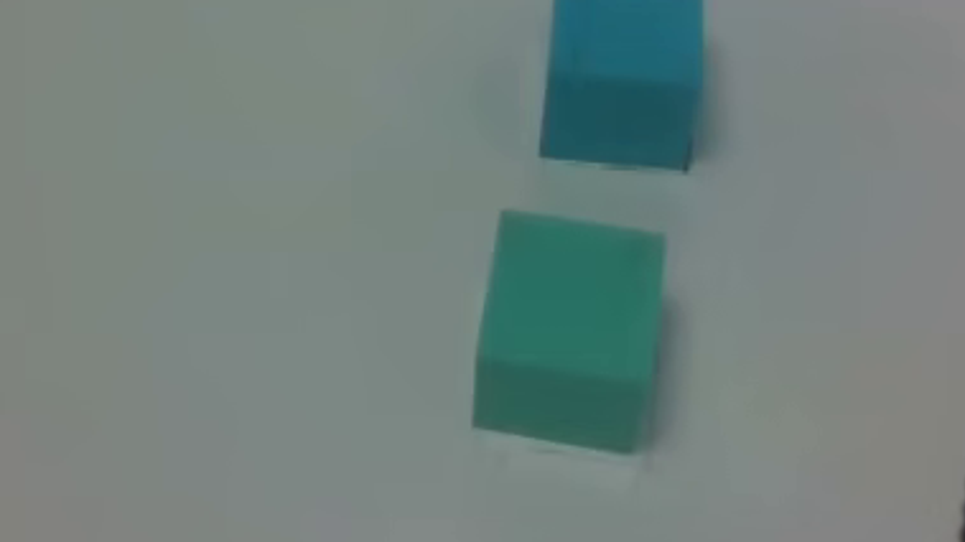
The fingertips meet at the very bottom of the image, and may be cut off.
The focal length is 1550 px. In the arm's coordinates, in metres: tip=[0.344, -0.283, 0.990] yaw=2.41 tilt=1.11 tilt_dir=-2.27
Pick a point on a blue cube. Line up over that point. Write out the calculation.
Blue cube: at (625, 59)
Spot straight below the gripper: below the picture
Offset right in the picture: about 0.065 m
Offset up in the picture: about 0.220 m
Picture right, in the arm's axes = (cos(yaw), sin(yaw)) = (cos(2.41), sin(2.41)) = (-0.744, 0.668)
Picture up, in the arm's axes = (-sin(yaw), cos(yaw)) = (-0.668, -0.744)
Move = offset right * picture right + offset up * picture up = 0.065 * (-0.744, 0.668) + 0.220 * (-0.668, -0.744) = (-0.195, -0.120) m
Goal = tip + move = (0.344, -0.283) + (-0.195, -0.120) = (0.149, -0.403) m
Length of the move = sqrt((-0.195)^2 + (-0.120)^2) = 0.229 m
Lined up before moving (within 0.02 m)? 0.229 >= 0.02, so no
